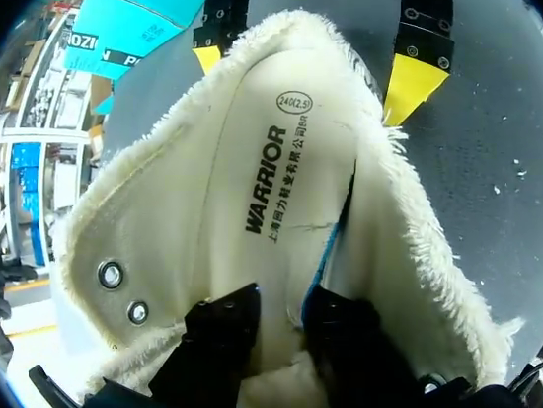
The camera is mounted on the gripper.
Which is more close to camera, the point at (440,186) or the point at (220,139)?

the point at (440,186)

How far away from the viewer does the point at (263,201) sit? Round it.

11 centimeters

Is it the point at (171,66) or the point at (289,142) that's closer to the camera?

the point at (289,142)

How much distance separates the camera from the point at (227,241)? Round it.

11 centimeters

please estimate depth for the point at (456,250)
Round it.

7 centimeters

